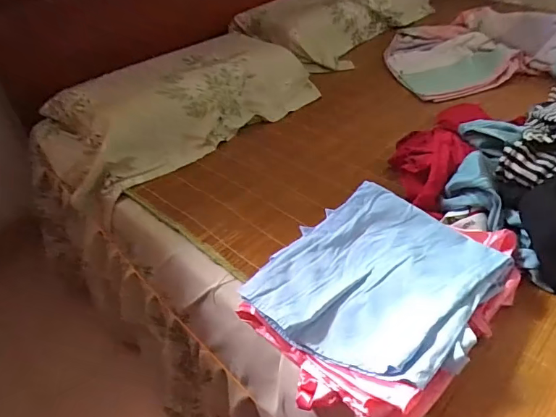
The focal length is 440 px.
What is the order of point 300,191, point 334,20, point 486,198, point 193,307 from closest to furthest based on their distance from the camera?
point 486,198 → point 193,307 → point 300,191 → point 334,20

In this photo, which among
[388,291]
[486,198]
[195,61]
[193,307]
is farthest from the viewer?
[195,61]

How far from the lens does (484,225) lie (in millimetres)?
648

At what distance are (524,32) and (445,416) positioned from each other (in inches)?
40.62

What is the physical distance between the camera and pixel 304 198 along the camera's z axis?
2.596 ft

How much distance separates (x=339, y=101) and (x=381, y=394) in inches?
30.31

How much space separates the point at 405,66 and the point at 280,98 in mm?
352

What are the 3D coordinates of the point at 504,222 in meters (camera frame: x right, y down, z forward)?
(0.330, 0.021, 0.646)

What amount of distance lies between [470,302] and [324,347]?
17.6 cm

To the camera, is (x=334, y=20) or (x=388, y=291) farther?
(x=334, y=20)

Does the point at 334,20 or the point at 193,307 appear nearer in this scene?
the point at 193,307

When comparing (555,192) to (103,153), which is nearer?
(555,192)

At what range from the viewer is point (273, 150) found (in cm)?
93.4

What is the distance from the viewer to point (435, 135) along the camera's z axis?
758mm

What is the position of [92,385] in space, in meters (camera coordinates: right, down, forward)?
(-0.556, 0.530, 1.327)

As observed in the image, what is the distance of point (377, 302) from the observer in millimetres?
536

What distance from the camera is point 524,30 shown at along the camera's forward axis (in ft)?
3.652

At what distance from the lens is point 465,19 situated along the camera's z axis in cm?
124.5

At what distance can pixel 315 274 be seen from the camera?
57.7cm

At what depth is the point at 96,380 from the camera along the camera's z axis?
4.393 ft

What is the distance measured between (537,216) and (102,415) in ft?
4.226

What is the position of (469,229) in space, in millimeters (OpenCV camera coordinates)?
(278, 31, 644)

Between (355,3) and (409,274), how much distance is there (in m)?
1.011
